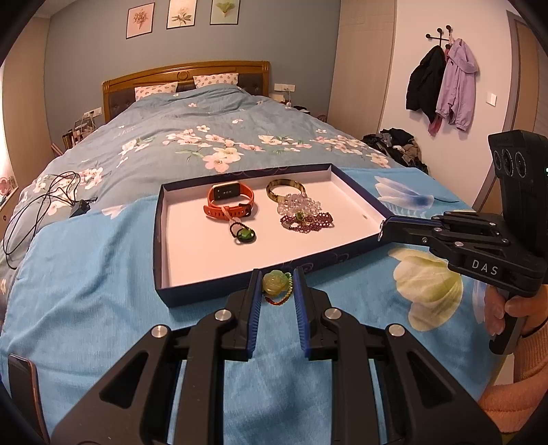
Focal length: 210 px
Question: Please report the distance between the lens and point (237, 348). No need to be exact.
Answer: 0.07m

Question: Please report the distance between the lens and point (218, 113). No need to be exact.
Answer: 1.25m

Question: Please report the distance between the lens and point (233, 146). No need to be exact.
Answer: 0.66m

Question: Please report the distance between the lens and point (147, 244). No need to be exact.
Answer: 0.22m

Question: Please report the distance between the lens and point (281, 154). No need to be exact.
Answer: 0.66m

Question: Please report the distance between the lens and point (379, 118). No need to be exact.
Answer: 1.75m

